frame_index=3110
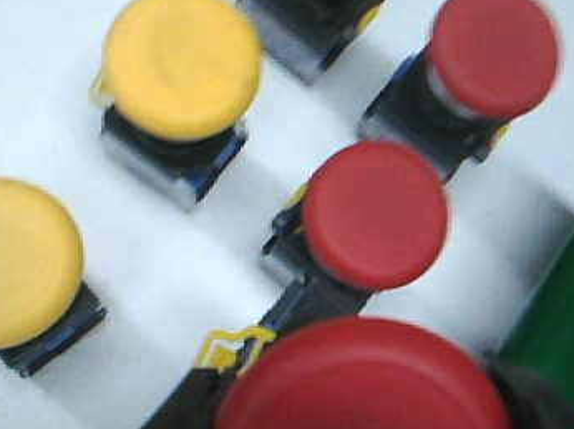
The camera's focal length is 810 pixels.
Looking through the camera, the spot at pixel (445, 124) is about 0.242 m away.
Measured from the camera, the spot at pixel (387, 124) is 0.261 m away.
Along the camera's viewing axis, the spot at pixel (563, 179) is 0.297 m out.
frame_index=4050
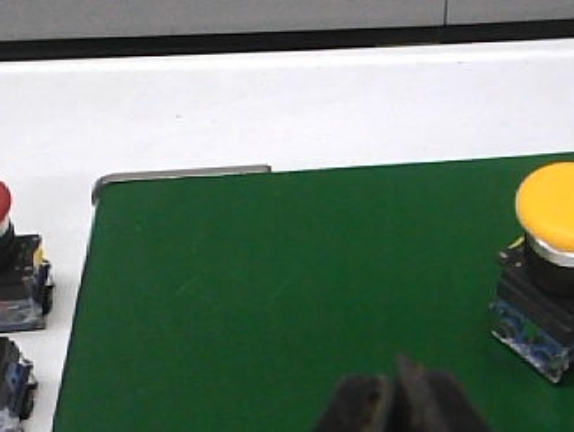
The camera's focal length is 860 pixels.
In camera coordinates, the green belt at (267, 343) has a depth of 0.330 m.
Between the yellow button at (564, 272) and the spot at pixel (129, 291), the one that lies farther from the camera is the spot at pixel (129, 291).
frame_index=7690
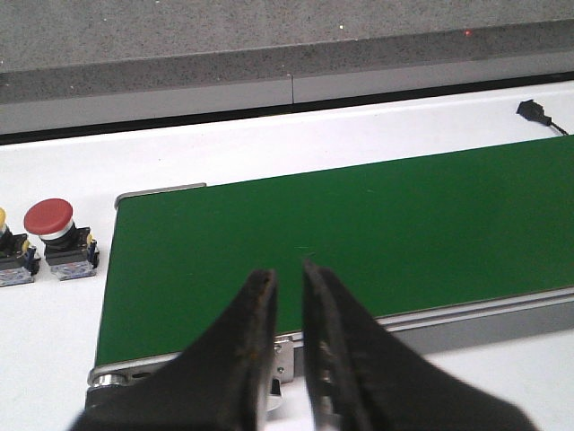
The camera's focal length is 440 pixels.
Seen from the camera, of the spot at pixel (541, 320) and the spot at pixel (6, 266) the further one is the spot at pixel (6, 266).
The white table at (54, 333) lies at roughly 0.373 m from the camera.
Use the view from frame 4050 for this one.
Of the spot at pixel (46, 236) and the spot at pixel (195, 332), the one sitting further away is the spot at pixel (46, 236).
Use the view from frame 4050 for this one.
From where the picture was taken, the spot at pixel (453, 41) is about 0.575 m away.
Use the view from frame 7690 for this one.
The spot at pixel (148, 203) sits 0.379 m from the camera.
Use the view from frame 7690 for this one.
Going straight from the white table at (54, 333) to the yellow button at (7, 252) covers 0.081 m.
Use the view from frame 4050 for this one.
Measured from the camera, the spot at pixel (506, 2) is 0.553 m away.
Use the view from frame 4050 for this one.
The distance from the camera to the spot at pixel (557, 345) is 0.291 m.
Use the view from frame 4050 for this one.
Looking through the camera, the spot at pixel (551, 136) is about 0.498 m away.
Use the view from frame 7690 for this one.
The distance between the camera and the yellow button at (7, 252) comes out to 0.382 m.
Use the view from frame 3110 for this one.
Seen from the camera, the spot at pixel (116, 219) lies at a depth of 0.267 m.
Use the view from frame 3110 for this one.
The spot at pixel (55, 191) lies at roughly 0.267 m from the camera.
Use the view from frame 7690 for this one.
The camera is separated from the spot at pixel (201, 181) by 0.494 m.
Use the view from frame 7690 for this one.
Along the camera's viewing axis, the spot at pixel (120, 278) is 0.329 m out.
